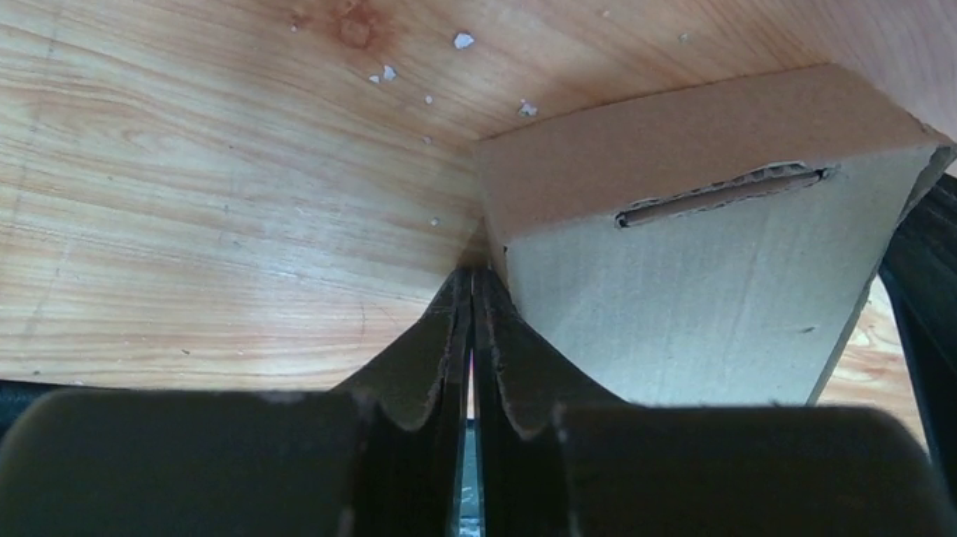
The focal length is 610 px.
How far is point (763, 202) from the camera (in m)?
0.108
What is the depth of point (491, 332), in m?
0.100
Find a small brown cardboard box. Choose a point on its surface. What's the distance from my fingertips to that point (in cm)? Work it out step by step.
Where the fingertips would meet: at (471, 278), depth ≈ 14.9 cm
Small brown cardboard box: at (698, 207), depth ≈ 10.6 cm
Forward = object depth - fingertip depth = 10.6 - 14.9 = -4.3 cm
Right of the fingertips ≈ 4.1 cm
Down from the fingertips ≈ -1.7 cm
Total distance = √(forward² + right² + down²) = √((-4.3)² + 4.1² + (-1.7)²) = 6.2 cm
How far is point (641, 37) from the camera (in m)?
0.113
